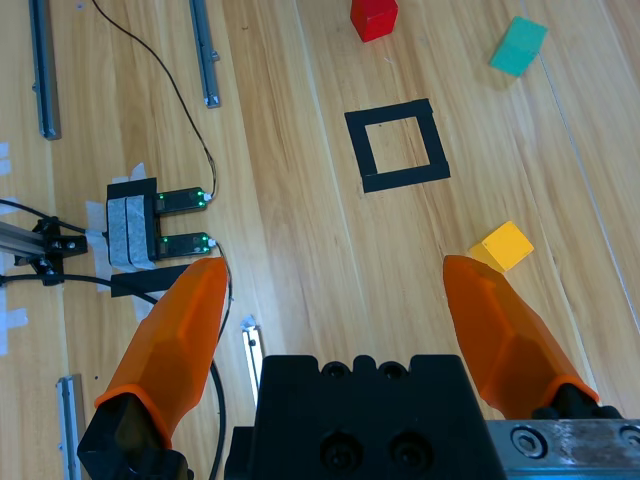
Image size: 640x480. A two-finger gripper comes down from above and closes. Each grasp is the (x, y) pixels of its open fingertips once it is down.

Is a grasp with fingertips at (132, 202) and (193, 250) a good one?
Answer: No

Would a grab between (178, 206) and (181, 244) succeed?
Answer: No

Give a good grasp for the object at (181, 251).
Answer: [[159, 187], [165, 266]]

